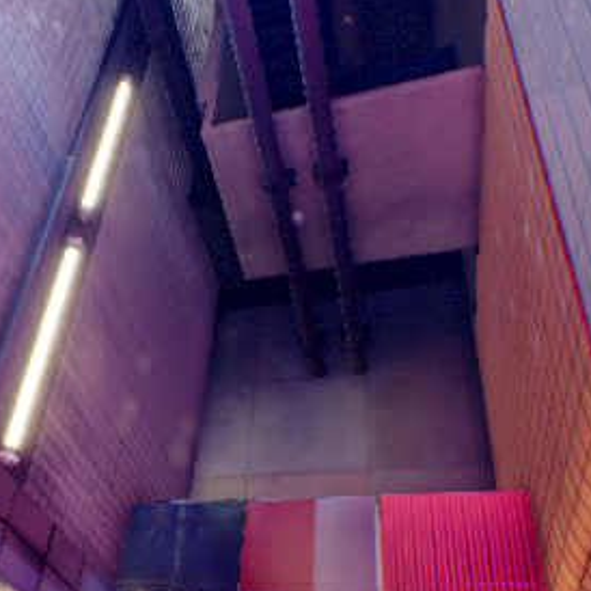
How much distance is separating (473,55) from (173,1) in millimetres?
4780

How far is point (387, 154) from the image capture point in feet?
25.6

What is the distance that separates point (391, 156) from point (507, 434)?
3.04m

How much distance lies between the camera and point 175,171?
9676 mm

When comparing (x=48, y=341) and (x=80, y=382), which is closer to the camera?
(x=48, y=341)

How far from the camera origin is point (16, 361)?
4.70m

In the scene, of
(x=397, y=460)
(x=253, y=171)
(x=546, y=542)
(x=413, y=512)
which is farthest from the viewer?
(x=397, y=460)

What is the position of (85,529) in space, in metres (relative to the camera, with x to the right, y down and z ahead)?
(-1.81, 2.03, 5.54)

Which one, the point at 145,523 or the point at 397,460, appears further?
the point at 397,460

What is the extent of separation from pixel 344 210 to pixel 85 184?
275 cm

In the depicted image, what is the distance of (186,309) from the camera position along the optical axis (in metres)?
9.39

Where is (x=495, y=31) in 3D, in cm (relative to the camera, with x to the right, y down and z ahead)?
(145, -196, 632)

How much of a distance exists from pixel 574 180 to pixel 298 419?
19.3 ft

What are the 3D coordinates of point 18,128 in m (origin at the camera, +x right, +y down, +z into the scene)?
(-2.21, -1.30, 5.47)

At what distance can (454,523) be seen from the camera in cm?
562

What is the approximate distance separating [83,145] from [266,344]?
4593mm

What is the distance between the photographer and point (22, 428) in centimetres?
465

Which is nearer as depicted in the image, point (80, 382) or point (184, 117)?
point (80, 382)

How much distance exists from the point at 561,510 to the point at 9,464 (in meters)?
3.58

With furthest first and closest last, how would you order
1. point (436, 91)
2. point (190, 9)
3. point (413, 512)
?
point (190, 9) > point (436, 91) > point (413, 512)

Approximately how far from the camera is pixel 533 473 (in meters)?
5.38

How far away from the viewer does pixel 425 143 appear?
304 inches

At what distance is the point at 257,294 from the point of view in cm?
1105
